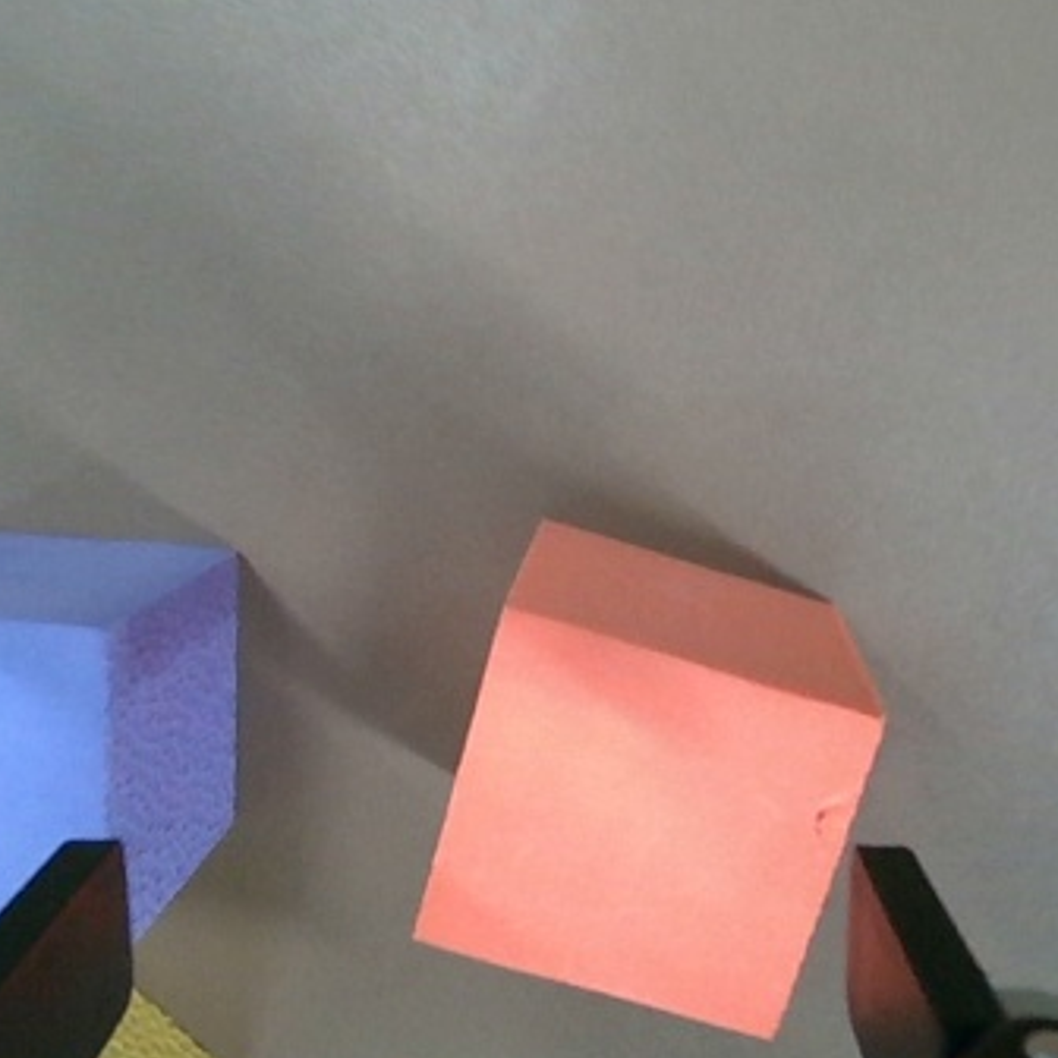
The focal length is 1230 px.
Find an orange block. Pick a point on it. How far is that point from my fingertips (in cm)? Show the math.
Where the fingertips would meet: at (487, 912), depth ≈ 16.4 cm
Orange block: at (675, 728), depth ≈ 19.1 cm
Ahead = object depth - fingertip depth = 19.1 - 16.4 = 2.7 cm
Right of the fingertips ≈ 2.8 cm
Down from the fingertips ≈ -1.9 cm
Straight-line distance = √(ahead² + right² + down²) = √(2.7² + 2.8² + (-1.9)²) = 4.3 cm
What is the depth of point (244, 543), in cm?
25.4
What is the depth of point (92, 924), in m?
0.140
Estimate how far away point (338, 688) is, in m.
0.258
